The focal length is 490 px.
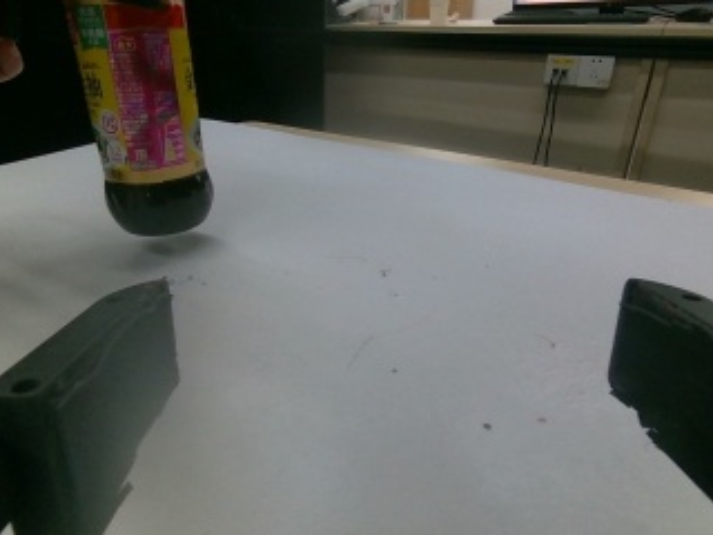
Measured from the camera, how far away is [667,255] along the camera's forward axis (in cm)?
30.6

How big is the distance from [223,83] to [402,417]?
141.5 centimetres

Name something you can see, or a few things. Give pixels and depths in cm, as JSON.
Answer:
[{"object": "bottle", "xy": [150, 110], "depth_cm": 26.6}, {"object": "bench", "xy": [413, 277], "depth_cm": 28.7}]

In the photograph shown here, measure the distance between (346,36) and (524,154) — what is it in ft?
2.108

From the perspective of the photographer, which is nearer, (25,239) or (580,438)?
(580,438)

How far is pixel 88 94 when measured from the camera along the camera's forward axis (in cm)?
26.5

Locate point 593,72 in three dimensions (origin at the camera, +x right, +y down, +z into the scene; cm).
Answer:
(63.3, -52.1, 129.6)

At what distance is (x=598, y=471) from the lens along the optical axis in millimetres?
169

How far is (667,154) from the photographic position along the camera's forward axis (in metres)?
1.314

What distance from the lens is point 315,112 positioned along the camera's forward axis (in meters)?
1.531

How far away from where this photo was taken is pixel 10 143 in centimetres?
105.1

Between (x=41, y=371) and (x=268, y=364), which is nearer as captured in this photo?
(x=41, y=371)

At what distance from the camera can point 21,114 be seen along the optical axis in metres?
1.042

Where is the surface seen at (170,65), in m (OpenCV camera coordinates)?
(-0.103, -0.112, 0.265)

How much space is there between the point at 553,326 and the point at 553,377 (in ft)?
0.128

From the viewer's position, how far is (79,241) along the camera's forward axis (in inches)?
13.31

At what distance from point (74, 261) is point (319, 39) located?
1.277 metres

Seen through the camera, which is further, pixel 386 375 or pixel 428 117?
pixel 428 117
